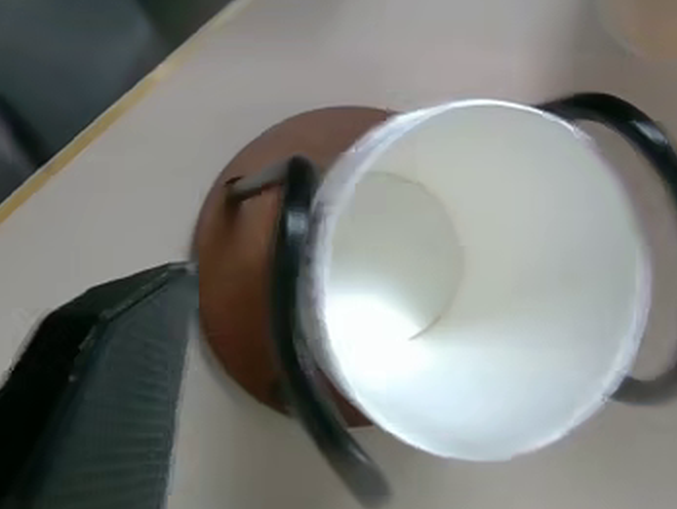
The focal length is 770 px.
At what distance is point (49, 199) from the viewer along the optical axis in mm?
243

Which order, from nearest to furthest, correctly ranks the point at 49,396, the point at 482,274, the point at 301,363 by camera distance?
the point at 49,396
the point at 301,363
the point at 482,274

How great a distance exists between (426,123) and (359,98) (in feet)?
0.30

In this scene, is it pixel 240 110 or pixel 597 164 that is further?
pixel 240 110

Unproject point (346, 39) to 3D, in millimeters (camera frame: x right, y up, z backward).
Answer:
(3, 75, -267)

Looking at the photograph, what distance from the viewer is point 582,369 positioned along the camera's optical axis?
179 mm

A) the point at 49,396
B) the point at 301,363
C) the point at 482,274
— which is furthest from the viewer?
the point at 482,274

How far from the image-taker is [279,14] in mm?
262

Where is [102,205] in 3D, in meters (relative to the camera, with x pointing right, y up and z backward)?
(-0.074, 0.016, -0.247)

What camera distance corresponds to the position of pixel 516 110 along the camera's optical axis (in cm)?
16.6

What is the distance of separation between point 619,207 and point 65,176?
0.17 m

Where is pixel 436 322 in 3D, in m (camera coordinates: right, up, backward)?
(0.034, -0.023, -0.264)

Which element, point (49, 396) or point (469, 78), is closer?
point (49, 396)

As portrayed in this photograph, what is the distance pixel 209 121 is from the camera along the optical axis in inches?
10.05

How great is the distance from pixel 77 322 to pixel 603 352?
0.13 meters

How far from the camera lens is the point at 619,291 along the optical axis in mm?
176

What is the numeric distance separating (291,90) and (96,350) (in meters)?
0.20

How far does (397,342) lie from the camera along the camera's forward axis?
0.26 m

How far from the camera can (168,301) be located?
94mm

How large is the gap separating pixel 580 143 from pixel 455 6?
0.415 ft

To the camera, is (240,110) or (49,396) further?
(240,110)

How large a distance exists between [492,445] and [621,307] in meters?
0.04

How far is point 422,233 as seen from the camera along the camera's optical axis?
26.4 centimetres
